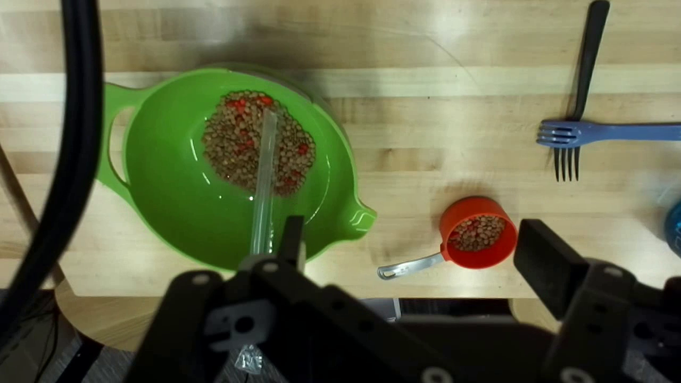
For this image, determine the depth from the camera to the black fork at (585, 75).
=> Around 13.4 inches
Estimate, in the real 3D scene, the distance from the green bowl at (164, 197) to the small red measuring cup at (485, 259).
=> Around 13.1 inches
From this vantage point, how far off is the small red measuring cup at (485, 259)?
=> Around 16.8 inches
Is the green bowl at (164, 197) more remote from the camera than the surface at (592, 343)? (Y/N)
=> Y
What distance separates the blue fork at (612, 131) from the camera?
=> Around 14.5 inches
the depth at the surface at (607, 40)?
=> Around 13.1 inches
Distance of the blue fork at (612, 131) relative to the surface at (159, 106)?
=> Around 15.8 inches
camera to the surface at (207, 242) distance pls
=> Around 14.3 inches
